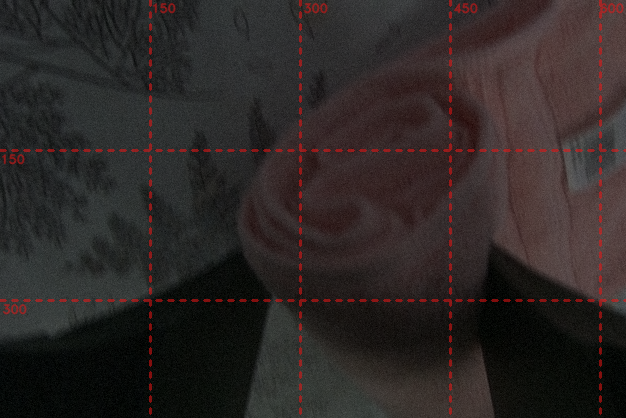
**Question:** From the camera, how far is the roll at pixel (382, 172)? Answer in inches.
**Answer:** 4.3

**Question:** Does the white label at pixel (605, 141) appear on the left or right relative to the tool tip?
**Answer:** right

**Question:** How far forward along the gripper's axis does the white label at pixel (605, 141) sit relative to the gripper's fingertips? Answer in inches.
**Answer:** 1.6

